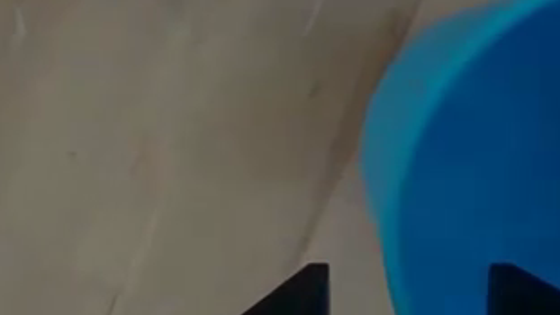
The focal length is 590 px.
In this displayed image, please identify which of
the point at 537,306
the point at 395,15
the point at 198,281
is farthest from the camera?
the point at 198,281

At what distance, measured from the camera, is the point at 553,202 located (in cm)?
17.8

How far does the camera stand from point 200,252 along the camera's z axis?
203mm

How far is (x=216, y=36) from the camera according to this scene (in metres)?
0.188

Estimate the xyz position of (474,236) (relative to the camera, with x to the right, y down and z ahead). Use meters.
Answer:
(0.065, 0.026, 0.188)

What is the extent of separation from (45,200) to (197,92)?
0.203 ft

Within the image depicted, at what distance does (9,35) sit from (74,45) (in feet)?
0.062

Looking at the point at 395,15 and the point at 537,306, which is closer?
the point at 537,306

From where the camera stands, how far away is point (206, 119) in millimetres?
194

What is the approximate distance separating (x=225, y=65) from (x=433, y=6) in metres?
0.068

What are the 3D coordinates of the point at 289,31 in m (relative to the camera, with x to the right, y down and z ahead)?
(0.004, -0.039, 0.187)

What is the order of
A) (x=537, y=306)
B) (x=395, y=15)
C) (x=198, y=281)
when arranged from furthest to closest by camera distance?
(x=198, y=281) → (x=395, y=15) → (x=537, y=306)

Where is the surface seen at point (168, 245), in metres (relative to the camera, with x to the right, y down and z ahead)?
(-0.037, 0.030, 0.204)

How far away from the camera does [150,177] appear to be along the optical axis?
0.652 feet

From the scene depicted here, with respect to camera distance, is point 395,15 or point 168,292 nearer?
point 395,15

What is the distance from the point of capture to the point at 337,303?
0.667 feet

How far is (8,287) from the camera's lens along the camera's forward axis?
0.693 feet

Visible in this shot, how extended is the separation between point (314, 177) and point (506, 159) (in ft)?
0.210

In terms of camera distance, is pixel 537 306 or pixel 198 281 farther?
pixel 198 281

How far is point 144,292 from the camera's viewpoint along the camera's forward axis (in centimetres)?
20.8

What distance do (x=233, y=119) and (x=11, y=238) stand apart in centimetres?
8.5

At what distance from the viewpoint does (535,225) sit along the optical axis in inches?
7.17

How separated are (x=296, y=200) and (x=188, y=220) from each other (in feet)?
0.121
